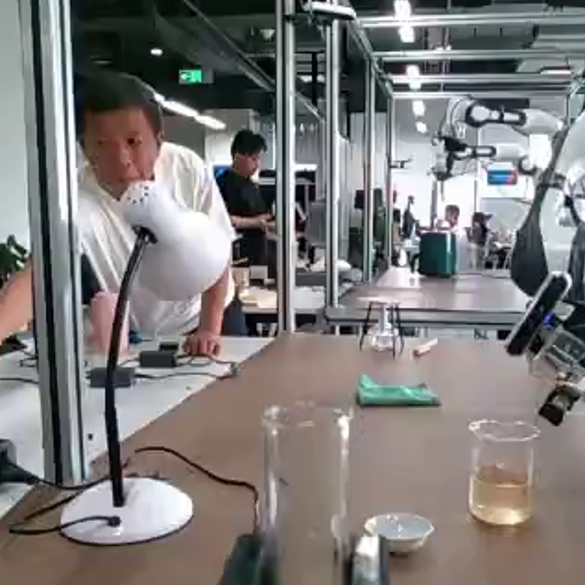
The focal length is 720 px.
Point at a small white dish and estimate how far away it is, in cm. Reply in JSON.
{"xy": [405, 532], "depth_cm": 69.9}
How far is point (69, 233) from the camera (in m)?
0.822
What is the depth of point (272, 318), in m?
2.706
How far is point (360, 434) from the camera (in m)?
1.097
